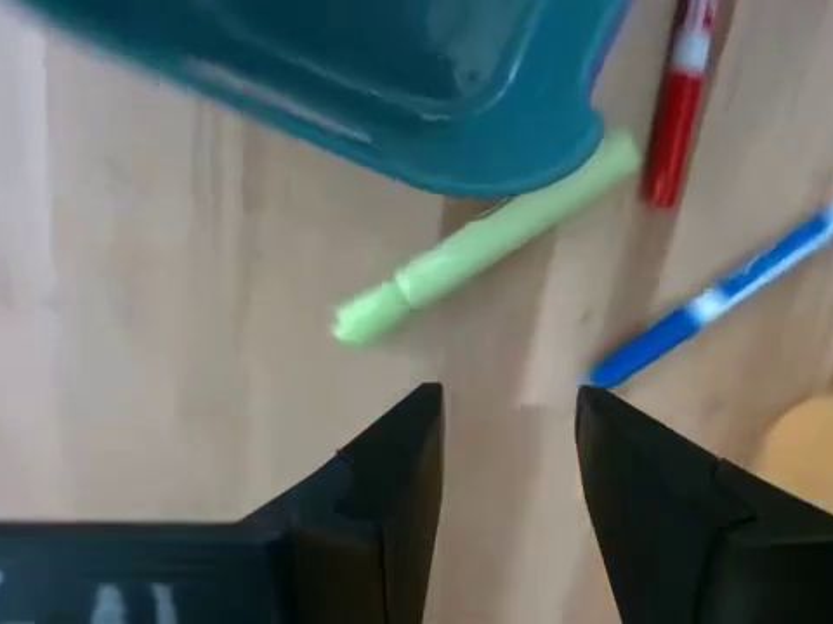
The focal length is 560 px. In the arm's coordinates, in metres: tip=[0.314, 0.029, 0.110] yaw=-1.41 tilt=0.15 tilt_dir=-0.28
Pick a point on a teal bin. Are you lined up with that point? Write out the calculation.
Teal bin: at (436, 87)
Where the gripper would land: (478, 307)
Error right in the image ~ -0.015 m
Error up in the image ~ 0.076 m
Image right, in the arm's axes = (cos(yaw), sin(yaw)) = (cos(-1.41), sin(-1.41)) = (0.160, -0.987)
Image up, in the arm's axes = (-sin(yaw), cos(yaw)) = (0.987, 0.160)
Move = error right * image right + error up * image up = -0.015 * (0.160, -0.987) + 0.076 * (0.987, 0.160) = (0.073, 0.027) m
Target = tip + move = (0.314, 0.029) + (0.073, 0.027) = (0.387, 0.056) m
Distance to move = sqrt(0.073**2 + 0.027**2) = 0.078 m
Lined up (within 0.02 m)? 0.078 >= 0.02, so no
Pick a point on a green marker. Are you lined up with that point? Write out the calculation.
Green marker: at (478, 245)
Where the gripper would land: (478, 307)
Error right in the image ~ -0.001 m
Error up in the image ~ 0.024 m
Image right, in the arm's axes = (cos(yaw), sin(yaw)) = (cos(-1.41), sin(-1.41)) = (0.160, -0.987)
Image up, in the arm's axes = (-sin(yaw), cos(yaw)) = (0.987, 0.160)
Move = error right * image right + error up * image up = -0.001 * (0.160, -0.987) + 0.024 * (0.987, 0.160) = (0.024, 0.005) m
Target = tip + move = (0.314, 0.029) + (0.024, 0.005) = (0.338, 0.034) m
Distance to move = sqrt(0.024**2 + 0.005**2) = 0.025 m
Lined up (within 0.02 m)? 0.025 >= 0.02, so no
